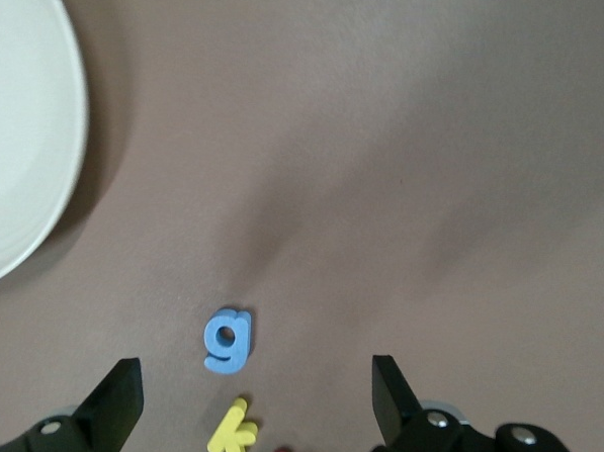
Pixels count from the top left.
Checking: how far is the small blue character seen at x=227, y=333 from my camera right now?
209 mm
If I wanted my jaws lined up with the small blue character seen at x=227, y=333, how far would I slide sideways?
left by 18 mm
